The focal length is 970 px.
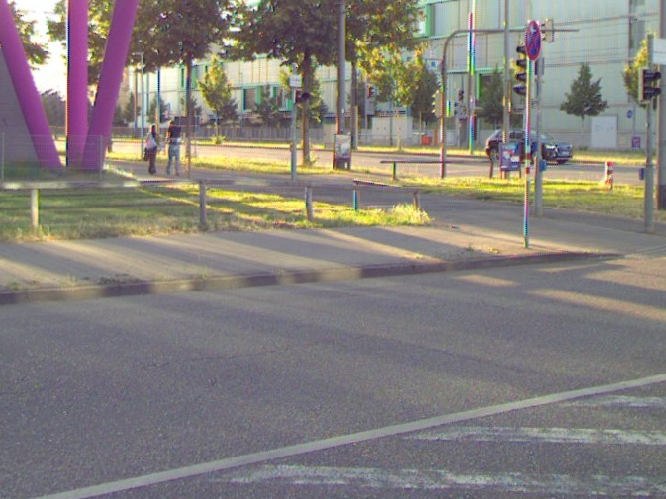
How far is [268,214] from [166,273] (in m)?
6.61

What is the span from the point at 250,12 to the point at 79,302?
1254 inches

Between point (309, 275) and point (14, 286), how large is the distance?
3313 millimetres

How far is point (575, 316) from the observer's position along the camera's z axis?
891cm

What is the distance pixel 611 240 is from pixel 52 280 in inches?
376

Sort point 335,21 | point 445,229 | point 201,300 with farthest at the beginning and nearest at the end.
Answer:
1. point 335,21
2. point 445,229
3. point 201,300

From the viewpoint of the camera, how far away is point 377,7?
37989 mm

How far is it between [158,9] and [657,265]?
123 feet

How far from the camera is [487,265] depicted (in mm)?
12459

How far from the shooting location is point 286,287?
33.6 feet

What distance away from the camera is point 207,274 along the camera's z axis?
10783mm

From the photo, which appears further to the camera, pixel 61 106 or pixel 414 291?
pixel 61 106

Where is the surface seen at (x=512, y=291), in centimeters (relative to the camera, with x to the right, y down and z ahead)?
(183, 39, 1038)

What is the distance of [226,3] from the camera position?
1864 inches

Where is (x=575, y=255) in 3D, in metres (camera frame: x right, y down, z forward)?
(3.32, 0.05, 13.94)

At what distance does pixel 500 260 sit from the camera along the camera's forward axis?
510 inches

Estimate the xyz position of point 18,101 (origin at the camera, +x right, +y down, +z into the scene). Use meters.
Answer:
(-10.37, -4.65, 31.02)

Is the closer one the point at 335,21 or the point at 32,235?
the point at 32,235

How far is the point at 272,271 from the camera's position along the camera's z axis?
1124 centimetres

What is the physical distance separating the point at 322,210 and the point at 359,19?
69.5 ft

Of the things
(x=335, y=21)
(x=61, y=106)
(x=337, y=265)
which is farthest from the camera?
(x=335, y=21)

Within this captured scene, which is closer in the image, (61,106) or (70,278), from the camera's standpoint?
(70,278)

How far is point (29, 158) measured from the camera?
31.9 meters
